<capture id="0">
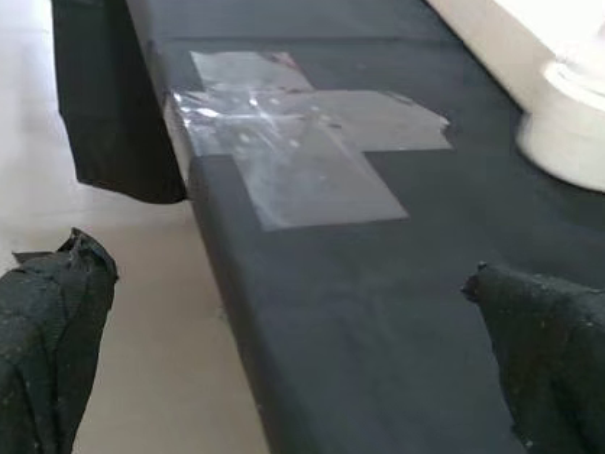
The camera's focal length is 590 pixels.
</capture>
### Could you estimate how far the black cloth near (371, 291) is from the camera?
8.3 in

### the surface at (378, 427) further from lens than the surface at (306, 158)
no

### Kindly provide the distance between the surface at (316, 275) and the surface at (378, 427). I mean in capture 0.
2.3 in

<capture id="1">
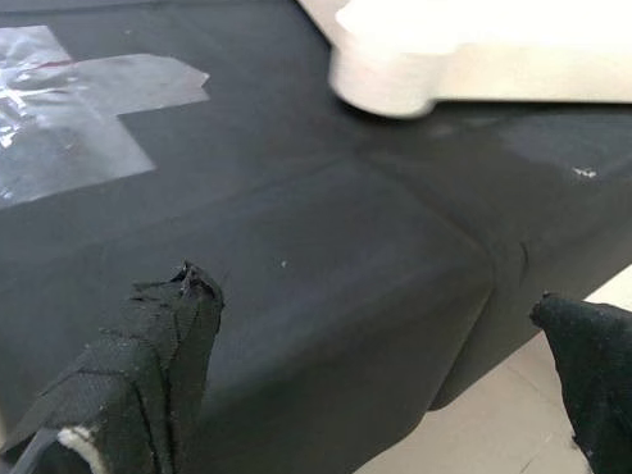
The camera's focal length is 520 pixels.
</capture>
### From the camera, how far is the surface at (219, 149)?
9.7 in

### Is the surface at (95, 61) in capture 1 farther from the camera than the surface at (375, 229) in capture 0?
yes

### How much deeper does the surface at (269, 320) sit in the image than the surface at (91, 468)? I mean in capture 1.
4.9 in

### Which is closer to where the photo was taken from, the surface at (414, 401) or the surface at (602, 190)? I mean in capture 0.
the surface at (414, 401)

